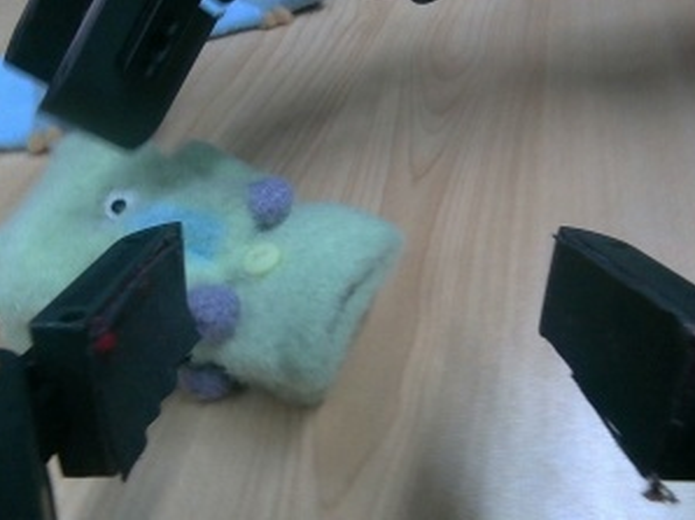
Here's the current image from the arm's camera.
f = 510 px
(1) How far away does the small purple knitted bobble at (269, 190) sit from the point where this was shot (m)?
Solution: 0.146 m.
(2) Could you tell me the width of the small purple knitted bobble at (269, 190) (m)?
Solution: 0.013 m.
